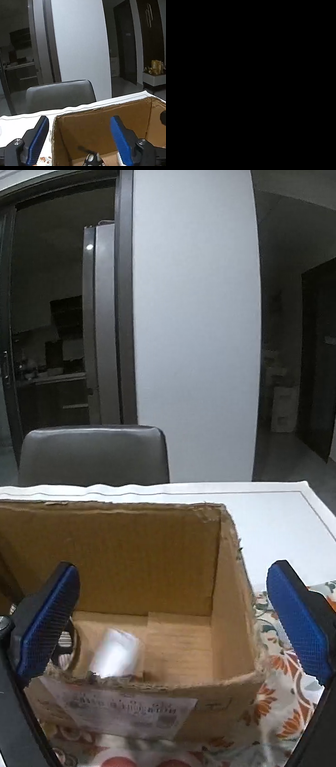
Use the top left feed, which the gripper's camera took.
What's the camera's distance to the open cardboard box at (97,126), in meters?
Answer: 0.25 meters.
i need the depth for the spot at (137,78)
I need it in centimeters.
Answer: 269 centimeters.
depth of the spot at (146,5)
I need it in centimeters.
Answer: 200 centimeters.
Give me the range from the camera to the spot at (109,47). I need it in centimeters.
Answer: 355 centimeters.
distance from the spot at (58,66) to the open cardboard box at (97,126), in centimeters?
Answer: 117 centimeters.
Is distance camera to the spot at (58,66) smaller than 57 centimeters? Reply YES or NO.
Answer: NO.
